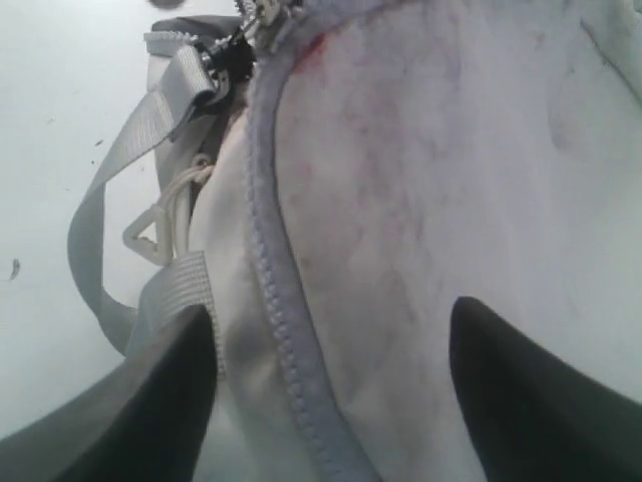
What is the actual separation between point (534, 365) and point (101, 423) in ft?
0.227

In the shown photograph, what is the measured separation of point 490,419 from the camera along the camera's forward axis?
0.097m

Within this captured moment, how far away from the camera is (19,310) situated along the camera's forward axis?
256 mm

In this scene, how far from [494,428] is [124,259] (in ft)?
0.729

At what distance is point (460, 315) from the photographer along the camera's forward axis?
4.32 inches

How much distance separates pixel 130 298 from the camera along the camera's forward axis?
259 millimetres

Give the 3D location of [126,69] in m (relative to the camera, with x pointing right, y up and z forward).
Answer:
(-0.124, 0.096, 0.320)

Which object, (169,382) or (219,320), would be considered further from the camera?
(219,320)

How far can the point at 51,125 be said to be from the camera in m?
0.302

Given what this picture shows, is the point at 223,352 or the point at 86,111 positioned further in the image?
the point at 86,111

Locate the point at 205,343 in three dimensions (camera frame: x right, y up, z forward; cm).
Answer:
(-2.5, -2.8, 11.0)

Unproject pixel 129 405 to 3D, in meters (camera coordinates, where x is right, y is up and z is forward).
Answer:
(-0.029, -0.029, 0.077)

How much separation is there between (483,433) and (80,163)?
0.268 meters

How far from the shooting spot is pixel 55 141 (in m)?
0.297

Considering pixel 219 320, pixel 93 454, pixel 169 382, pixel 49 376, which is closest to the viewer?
pixel 93 454

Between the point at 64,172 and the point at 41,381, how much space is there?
0.381 ft

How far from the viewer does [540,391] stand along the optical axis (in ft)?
0.252

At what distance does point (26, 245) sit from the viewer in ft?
0.886

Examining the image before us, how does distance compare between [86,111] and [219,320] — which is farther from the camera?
[86,111]

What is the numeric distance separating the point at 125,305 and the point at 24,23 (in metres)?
0.217

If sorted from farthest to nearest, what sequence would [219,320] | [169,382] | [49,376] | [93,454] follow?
[49,376]
[219,320]
[169,382]
[93,454]

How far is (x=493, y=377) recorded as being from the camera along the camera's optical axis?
0.094m
